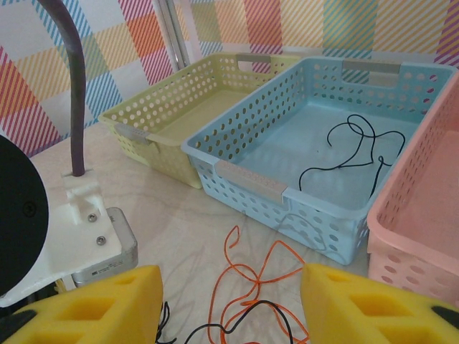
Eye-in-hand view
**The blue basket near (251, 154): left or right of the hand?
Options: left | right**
right

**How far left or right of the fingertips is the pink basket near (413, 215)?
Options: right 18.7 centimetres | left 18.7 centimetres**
right 18.7 centimetres

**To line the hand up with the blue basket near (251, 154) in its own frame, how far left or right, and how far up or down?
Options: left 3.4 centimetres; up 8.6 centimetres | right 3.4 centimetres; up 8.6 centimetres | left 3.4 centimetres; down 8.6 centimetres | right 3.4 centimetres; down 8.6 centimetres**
right 3.4 centimetres; down 8.6 centimetres

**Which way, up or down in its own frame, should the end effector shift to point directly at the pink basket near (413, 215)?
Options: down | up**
down

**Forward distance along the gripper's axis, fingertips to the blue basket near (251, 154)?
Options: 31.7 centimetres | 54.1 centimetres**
31.7 centimetres

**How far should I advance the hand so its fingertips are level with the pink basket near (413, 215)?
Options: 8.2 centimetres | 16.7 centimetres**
16.7 centimetres

